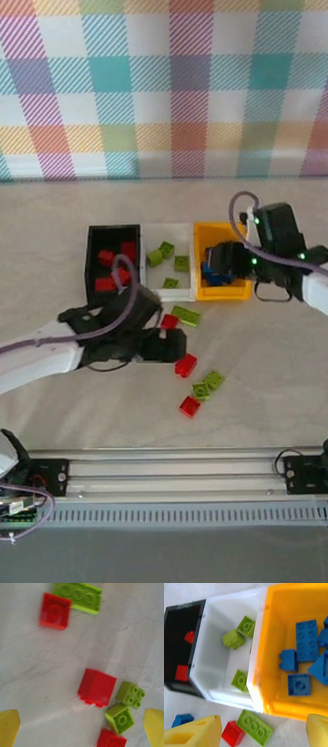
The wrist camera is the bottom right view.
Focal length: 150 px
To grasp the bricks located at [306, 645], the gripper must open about 3 cm.
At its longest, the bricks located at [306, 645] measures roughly 6 cm.
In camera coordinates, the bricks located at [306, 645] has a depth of 22 cm.
